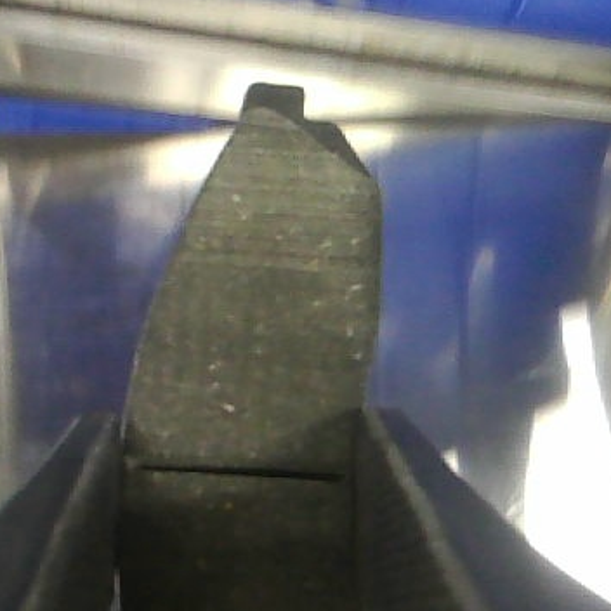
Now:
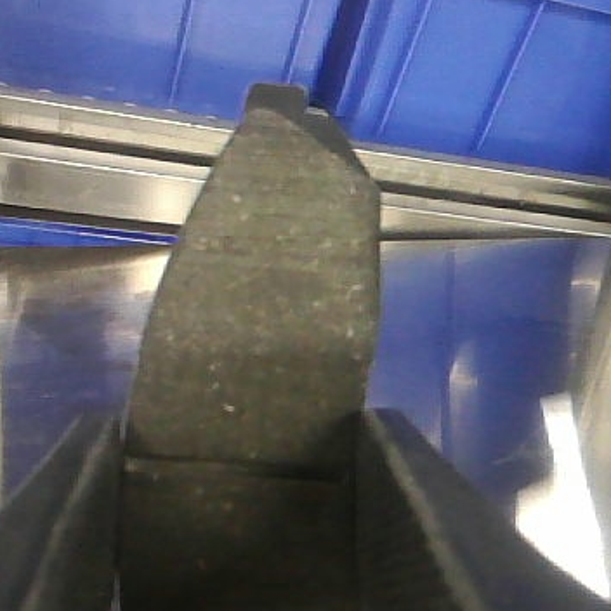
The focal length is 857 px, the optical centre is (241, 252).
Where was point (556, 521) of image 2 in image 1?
[577, 444]
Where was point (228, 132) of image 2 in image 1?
[242, 4]
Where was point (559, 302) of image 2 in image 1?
[587, 198]
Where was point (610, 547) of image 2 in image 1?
out of view
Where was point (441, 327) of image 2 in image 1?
[466, 225]
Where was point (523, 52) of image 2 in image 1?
out of view
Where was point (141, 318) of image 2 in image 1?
[149, 216]
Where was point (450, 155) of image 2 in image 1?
[484, 27]
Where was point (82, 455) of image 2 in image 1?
on the gripper
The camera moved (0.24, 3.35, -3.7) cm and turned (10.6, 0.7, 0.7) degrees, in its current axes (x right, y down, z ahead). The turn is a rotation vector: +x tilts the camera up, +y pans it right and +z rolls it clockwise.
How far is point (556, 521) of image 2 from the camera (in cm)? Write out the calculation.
Same point in image 1: (577, 444)
Lens distortion: small
Without the rotation = (577, 444) rotated by (-10.6, -0.7, -0.7) degrees = (589, 614)
Parallax in y = 614 - 521 = 93 px
Pixels from centre = 614 - 252 = 362 px
Depth = (focal length · move down - pixels from centre · move ahead) / parallax = (857 · 3.35 - 362 · (-3.7)) / 93 = (2870.95 - (-1339.4)) / 93 = 4210.35 / 93 = 45.3 cm
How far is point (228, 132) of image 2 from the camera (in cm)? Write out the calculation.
Same point in image 1: (242, 4)
Lens distortion: small
Without the rotation = (242, 4) rotated by (-10.6, -0.7, -0.7) degrees = (230, 169)
Parallax in y = 169 - 132 = 37 px
Pixels from centre = 169 - 252 = -83 px
Depth = (focal length · move down - pixels from centre · move ahead) / parallax = (857 · 3.35 - (-83) · (-3.7)) / 37 = (2870.95 - 307.1) / 37 = 2563.85 / 37 = 69.3 cm
